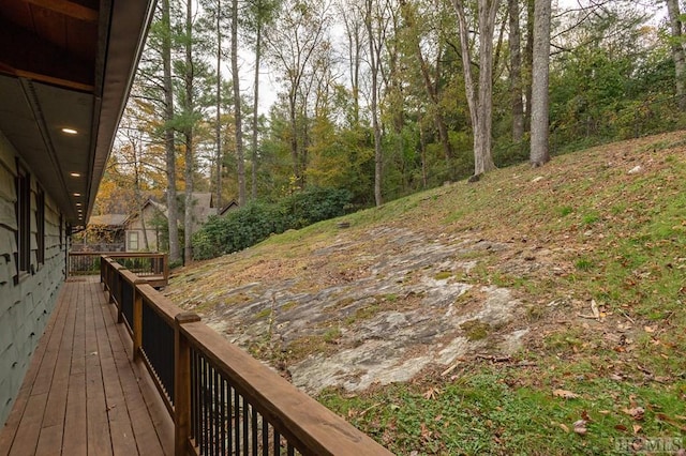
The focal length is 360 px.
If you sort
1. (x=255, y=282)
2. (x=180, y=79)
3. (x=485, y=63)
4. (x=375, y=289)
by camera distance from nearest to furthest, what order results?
(x=375, y=289), (x=255, y=282), (x=485, y=63), (x=180, y=79)

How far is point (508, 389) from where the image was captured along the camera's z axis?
2.50 metres

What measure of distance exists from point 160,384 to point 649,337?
12.1 ft

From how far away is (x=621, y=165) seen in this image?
247 inches

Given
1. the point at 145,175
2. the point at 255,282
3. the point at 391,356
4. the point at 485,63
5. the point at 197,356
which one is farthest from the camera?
the point at 145,175

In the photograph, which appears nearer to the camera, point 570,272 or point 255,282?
point 570,272

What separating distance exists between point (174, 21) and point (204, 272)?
32.7 feet

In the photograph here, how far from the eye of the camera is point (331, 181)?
1803cm

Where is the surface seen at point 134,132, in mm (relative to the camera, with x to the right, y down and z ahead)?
(-10099, -4647, 17656)

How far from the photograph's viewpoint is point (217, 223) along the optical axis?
16062 millimetres

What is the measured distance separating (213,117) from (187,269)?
42.3 ft

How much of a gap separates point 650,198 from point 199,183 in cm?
3435

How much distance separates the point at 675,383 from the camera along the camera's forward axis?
228 centimetres

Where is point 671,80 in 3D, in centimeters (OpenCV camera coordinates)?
(1015, -456, 1127)

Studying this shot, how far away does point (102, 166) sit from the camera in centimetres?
391

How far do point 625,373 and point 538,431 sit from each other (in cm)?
83

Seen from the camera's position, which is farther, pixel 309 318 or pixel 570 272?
pixel 309 318

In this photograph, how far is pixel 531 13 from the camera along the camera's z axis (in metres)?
14.4

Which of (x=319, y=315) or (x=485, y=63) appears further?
(x=485, y=63)

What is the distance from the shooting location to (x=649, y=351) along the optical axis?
2580 mm

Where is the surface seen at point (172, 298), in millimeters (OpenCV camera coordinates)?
(-3718, 1527, 7926)

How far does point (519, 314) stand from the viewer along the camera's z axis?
3355mm

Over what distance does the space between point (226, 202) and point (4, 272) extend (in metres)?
29.5
